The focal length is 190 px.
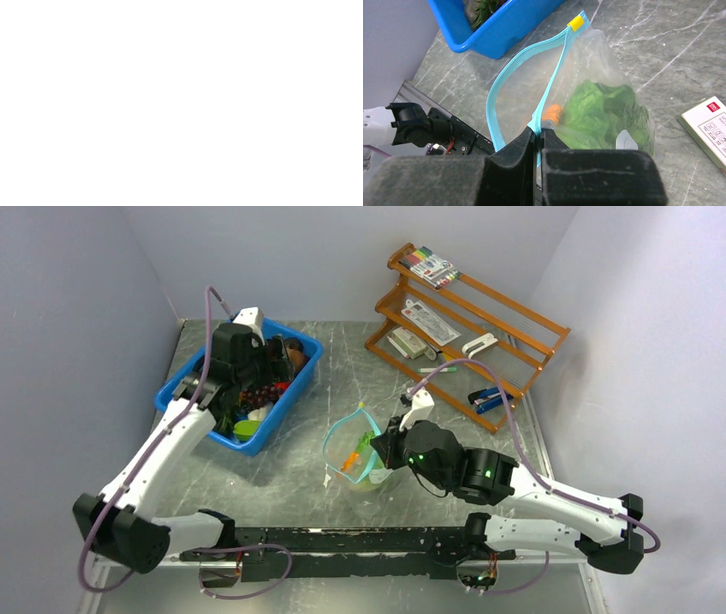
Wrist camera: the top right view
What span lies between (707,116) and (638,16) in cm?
23.7

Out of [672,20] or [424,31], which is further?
[424,31]

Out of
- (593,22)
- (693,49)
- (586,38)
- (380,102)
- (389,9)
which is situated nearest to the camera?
(586,38)

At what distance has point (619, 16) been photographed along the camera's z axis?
0.406 metres

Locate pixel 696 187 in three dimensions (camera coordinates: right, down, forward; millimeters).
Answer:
(237, 136, 294)

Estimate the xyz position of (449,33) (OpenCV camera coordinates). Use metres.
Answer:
(-0.221, -0.154, 0.413)

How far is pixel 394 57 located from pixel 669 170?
2.583ft

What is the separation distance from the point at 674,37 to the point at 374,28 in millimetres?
754

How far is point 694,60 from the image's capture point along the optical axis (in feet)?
1.096

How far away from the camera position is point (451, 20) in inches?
18.06

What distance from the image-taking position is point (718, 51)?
324 mm

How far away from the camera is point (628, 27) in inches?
15.47

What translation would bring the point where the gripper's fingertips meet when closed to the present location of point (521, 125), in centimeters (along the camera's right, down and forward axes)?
(-5.6, 3.6, 28.9)

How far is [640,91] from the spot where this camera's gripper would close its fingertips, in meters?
0.280

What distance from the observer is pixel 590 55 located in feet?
0.635

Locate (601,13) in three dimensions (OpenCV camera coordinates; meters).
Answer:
(0.124, -0.203, 0.424)

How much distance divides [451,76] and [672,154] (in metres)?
0.587

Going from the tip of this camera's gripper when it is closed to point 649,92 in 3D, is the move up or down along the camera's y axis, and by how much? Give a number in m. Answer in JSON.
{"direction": "up", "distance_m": 0.037}

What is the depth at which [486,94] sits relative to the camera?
19.46 inches

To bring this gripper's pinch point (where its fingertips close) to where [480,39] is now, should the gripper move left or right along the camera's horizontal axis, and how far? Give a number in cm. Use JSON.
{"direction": "left", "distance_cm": 13.8}

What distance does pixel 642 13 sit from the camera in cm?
38.9

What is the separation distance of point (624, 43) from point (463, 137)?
442 millimetres

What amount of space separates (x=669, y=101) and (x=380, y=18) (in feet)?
2.479

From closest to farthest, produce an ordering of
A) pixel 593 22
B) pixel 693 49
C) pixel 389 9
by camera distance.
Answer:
pixel 693 49 < pixel 593 22 < pixel 389 9

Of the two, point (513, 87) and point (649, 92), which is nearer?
point (649, 92)

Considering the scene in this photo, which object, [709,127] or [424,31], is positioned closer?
[709,127]

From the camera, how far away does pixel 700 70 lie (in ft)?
1.074
